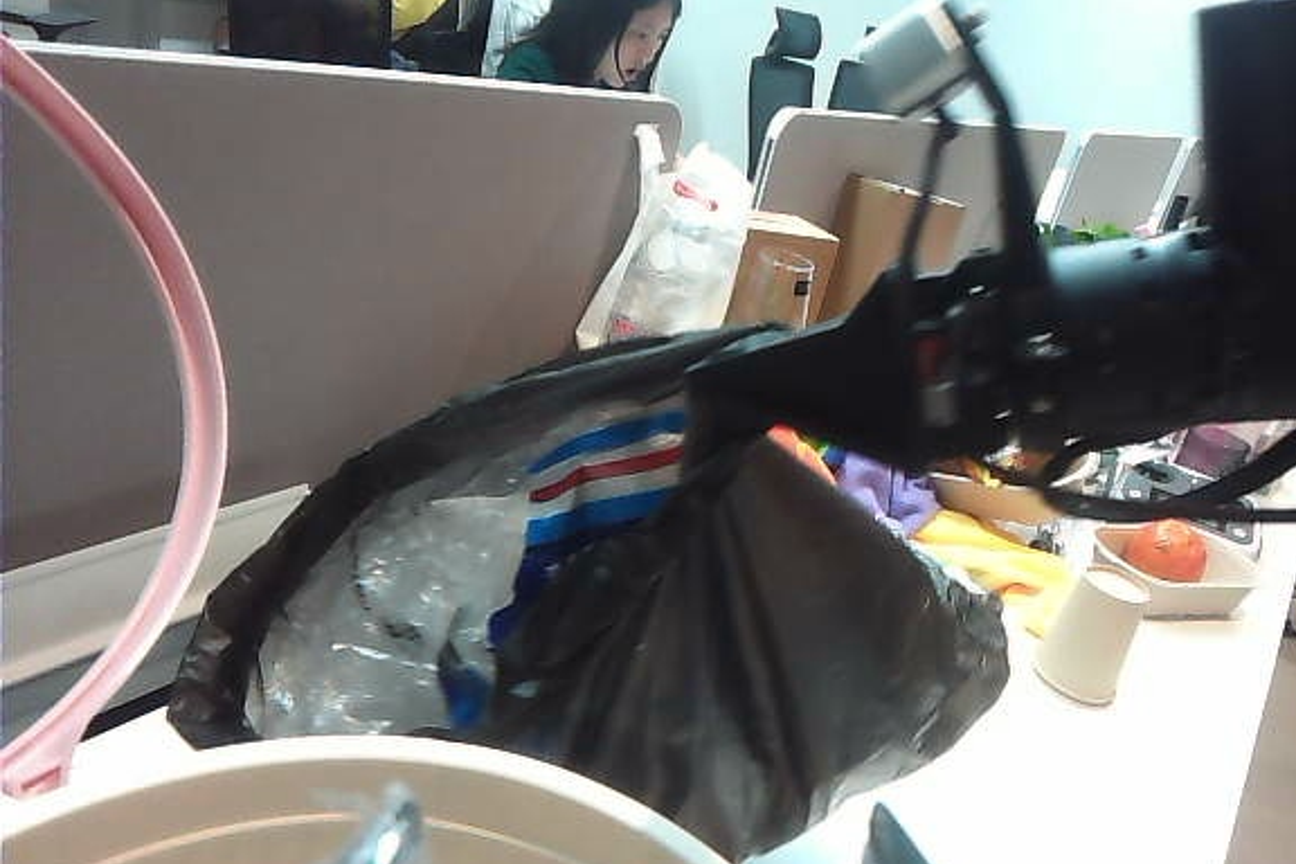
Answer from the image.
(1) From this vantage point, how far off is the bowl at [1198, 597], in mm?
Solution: 1030
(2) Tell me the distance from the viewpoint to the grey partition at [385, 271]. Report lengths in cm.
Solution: 77.2
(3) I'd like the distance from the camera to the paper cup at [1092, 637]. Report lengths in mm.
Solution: 846
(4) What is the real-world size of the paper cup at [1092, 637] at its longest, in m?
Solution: 0.114
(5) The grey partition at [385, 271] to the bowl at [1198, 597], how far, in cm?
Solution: 82.4
